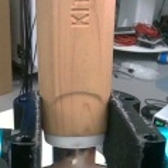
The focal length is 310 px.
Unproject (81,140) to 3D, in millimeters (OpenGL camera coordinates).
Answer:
(-1, -19, -104)

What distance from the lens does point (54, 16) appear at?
95 millimetres

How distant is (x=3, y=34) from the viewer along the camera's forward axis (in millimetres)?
1991

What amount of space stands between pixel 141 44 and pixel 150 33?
4.84 inches

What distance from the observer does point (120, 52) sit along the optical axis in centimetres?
312.5

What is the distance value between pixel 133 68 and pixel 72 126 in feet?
8.933

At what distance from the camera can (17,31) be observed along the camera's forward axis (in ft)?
7.305

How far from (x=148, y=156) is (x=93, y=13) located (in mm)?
46

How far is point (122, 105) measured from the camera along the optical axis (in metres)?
0.099

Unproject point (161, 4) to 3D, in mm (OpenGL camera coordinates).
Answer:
(822, 850, -3539)

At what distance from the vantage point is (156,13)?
339.5 centimetres

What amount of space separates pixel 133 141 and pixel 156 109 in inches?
78.73

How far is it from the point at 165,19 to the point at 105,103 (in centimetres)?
333.0

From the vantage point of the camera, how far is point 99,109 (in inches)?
4.14

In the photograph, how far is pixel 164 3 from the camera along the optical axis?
3565 millimetres

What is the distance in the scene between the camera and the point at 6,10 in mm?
1947

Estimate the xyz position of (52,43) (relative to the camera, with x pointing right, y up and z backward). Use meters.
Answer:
(-0.010, 0.013, -0.098)

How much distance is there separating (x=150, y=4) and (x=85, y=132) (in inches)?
122.37
